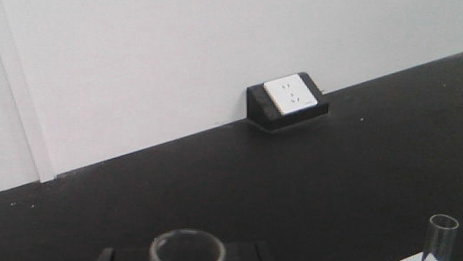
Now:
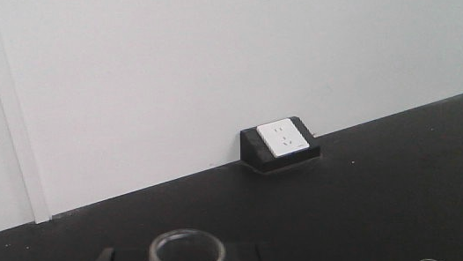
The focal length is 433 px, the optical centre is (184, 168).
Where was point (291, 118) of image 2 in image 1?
[300, 74]
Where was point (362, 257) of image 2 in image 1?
[368, 215]
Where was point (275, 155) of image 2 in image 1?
[282, 113]
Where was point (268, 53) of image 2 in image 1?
[277, 5]
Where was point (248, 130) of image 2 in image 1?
[255, 87]
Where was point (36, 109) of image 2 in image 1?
[37, 66]
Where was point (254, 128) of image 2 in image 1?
[261, 85]
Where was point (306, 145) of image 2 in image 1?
[314, 102]
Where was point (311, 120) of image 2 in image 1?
[320, 76]
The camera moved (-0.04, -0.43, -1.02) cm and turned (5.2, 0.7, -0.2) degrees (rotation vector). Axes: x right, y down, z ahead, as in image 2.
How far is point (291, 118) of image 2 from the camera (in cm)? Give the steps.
Same point in image 1: (300, 74)
Lens distortion: small
With the camera's turn undone = (300, 74) rotated by (-5.2, -0.7, 0.2) degrees = (293, 115)
Disparity in y = 115 - 118 = -3 px, too small to triangulate
Depth ≈ 95.4 cm
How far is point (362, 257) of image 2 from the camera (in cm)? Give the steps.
Same point in image 1: (368, 215)
Lens distortion: small
With the camera's turn undone = (368, 215) rotated by (-5.2, -0.7, 0.2) degrees = (364, 256)
Disparity in x = 364 - 362 = 2 px, too small to triangulate
Depth ≈ 60.8 cm
